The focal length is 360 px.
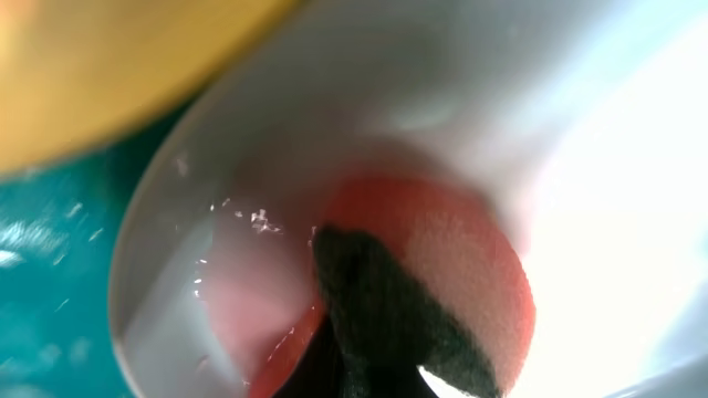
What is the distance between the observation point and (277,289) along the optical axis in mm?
96

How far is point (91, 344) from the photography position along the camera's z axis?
9.5 centimetres

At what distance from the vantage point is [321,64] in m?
0.073

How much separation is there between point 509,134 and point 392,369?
6.0 centimetres

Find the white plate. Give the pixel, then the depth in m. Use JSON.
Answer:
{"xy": [365, 101], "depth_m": 0.079}

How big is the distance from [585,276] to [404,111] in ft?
0.250

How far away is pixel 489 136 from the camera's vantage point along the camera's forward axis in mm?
87

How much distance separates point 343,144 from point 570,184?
6.1 centimetres

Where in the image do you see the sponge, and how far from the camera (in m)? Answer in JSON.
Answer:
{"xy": [448, 260], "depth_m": 0.090}

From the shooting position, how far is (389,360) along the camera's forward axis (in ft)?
0.216

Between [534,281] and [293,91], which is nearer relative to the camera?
[293,91]

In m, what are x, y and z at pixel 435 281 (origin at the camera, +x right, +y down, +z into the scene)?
(0.019, 0.020, 0.089)

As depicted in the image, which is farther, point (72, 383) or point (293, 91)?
point (72, 383)

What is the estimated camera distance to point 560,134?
8.8 centimetres

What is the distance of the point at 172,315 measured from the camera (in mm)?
93

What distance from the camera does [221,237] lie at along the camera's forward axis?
0.088m

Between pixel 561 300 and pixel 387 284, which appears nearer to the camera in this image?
pixel 387 284

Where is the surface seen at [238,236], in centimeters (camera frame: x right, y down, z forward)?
(-2.9, 0.9, 8.9)
